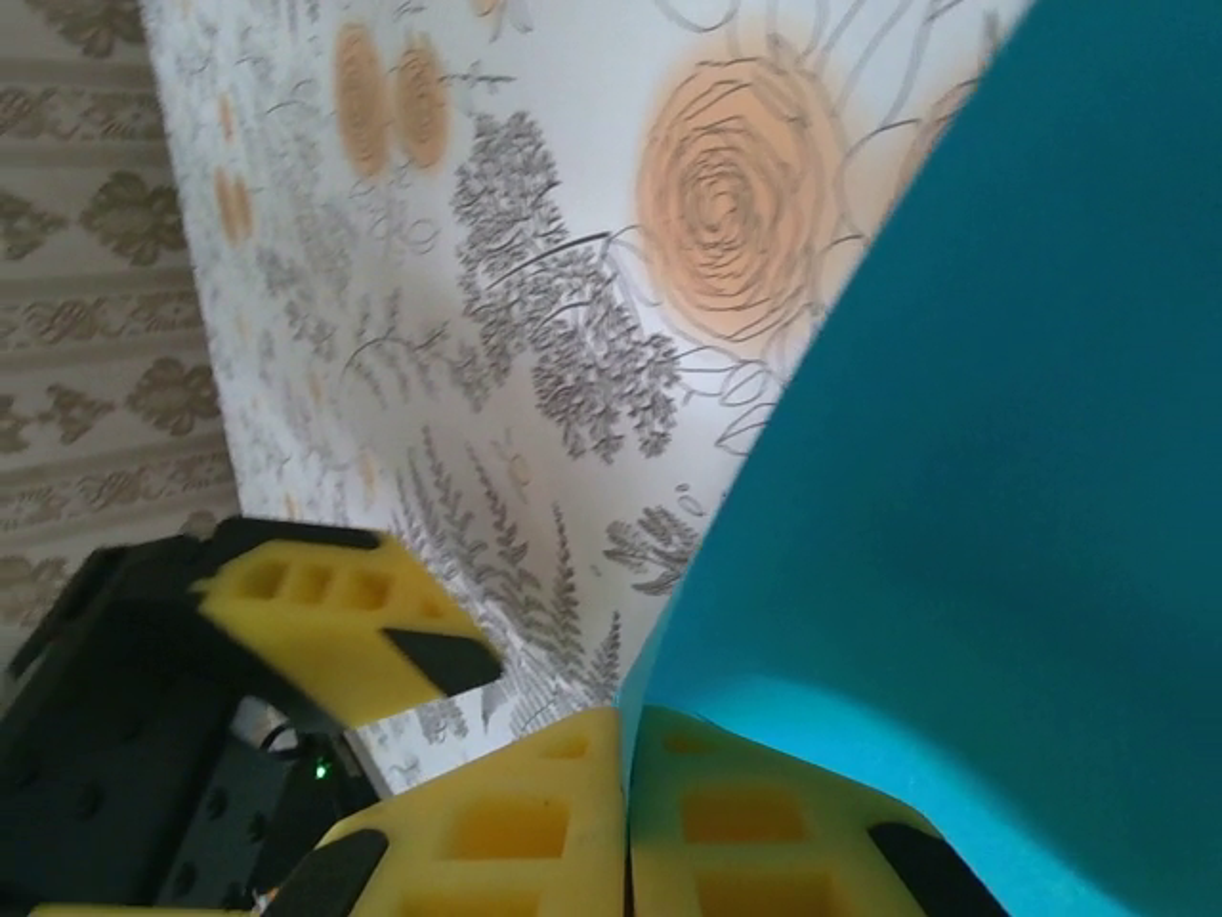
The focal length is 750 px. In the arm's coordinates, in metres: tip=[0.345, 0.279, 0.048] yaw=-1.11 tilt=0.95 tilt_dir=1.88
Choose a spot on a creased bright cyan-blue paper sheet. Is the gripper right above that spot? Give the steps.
Creased bright cyan-blue paper sheet: pixel (948, 597)
Going straight down, the gripper lands at: (797, 655)
Gap right in the image ≈ 0.021 m
Gap up in the image ≈ 0.019 m
Image right, in the arm's axes = (cos(yaw), sin(yaw)) = (cos(-1.11), sin(-1.11)) = (0.445, -0.896)
Image up, in the arm's axes = (-sin(yaw), cos(yaw)) = (0.896, 0.445)
Move = gap right * image right + gap up * image up = 0.021 * (0.445, -0.896) + 0.019 * (0.896, 0.445) = (0.026, -0.010) m
Goal = tip + move = (0.345, 0.279) + (0.026, -0.010) = (0.371, 0.269) m
Distance to move = sqrt(0.026^2 + (-0.010)^2) = 0.028 m
Lined up (within 0.02 m)? 0.028 >= 0.02, so no
